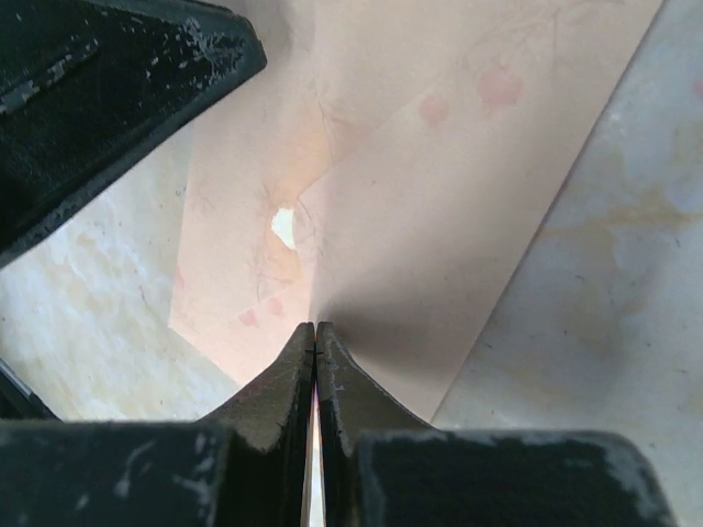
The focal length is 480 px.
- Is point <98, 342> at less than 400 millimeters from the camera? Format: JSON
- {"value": true}
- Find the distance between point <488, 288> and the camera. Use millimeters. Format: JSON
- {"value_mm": 115}
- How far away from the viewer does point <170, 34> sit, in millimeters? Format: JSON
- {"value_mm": 101}
